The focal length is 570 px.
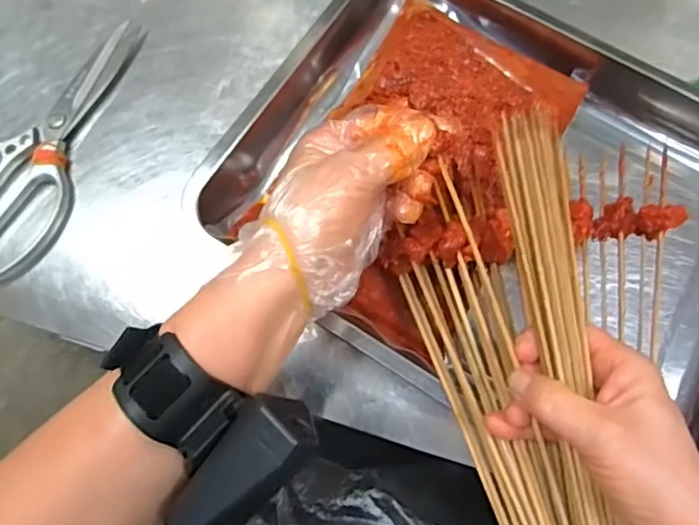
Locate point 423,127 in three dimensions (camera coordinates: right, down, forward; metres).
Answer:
(0.041, -0.073, 0.296)

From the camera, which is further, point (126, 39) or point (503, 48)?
point (126, 39)

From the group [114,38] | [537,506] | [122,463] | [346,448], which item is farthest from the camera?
[114,38]

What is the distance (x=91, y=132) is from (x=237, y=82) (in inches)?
4.81

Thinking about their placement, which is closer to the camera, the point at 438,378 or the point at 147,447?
the point at 147,447

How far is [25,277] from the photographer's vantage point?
17.42 inches

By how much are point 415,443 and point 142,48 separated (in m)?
0.383

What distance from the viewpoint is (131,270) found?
17.25 inches

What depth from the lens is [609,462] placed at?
0.263 metres

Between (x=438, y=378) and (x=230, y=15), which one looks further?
(x=230, y=15)

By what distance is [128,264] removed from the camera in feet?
1.437

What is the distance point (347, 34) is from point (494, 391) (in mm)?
300

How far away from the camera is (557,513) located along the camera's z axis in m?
0.319

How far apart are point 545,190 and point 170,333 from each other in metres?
0.200

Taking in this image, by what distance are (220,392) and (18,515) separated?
0.297 ft

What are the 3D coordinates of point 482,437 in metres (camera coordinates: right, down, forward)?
(0.078, 0.098, 0.338)

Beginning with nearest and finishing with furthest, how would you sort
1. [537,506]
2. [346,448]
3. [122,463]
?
[122,463] → [537,506] → [346,448]

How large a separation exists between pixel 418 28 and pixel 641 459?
1.095 ft

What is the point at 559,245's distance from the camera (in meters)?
0.293

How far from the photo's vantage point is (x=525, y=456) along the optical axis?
327 mm

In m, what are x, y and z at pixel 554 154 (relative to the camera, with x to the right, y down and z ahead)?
(0.112, -0.059, 0.293)

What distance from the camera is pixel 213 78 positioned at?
18.41 inches

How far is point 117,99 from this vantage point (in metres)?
0.470
